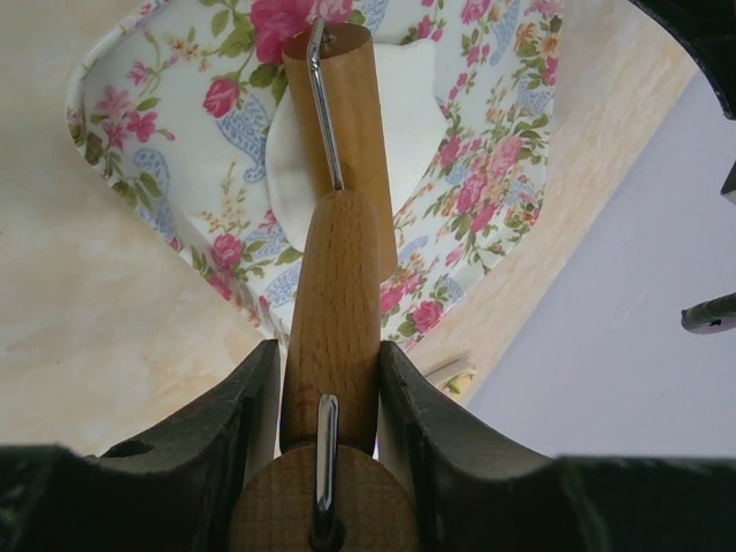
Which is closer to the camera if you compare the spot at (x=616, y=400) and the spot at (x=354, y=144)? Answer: spot at (x=354, y=144)
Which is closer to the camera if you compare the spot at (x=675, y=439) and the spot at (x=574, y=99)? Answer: spot at (x=574, y=99)
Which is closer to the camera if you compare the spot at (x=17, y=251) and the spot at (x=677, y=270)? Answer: spot at (x=17, y=251)
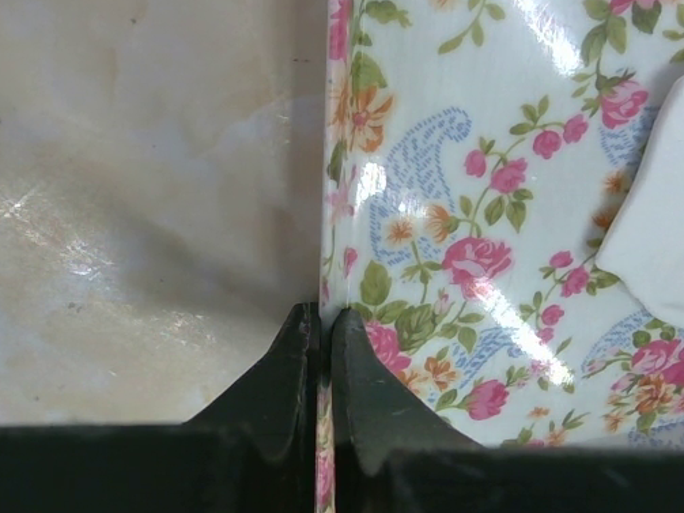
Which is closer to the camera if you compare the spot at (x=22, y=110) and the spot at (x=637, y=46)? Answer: spot at (x=22, y=110)
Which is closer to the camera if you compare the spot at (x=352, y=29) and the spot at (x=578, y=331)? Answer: spot at (x=352, y=29)
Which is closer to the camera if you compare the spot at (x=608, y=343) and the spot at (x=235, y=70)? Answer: spot at (x=235, y=70)
